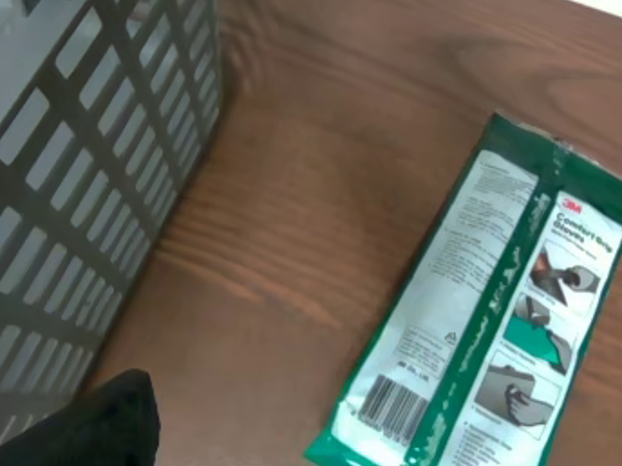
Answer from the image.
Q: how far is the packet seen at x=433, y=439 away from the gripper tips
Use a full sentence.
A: The straight-line distance between the gripper tips and the packet is 0.291 metres.
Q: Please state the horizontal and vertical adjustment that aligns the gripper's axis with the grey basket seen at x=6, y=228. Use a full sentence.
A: To center the grey basket seen at x=6, y=228 on the tool axis, the gripper moves 0.140 metres to the left and 0.028 metres down.
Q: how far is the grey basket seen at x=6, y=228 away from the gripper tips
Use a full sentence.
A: The straight-line distance between the gripper tips and the grey basket is 0.181 metres.
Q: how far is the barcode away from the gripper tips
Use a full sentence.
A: The straight-line distance between the gripper tips and the barcode is 0.288 metres.
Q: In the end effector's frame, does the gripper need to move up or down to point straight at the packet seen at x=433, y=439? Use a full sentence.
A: For pointing at the packet seen at x=433, y=439, the required vertical shift in the gripper's frame is down.
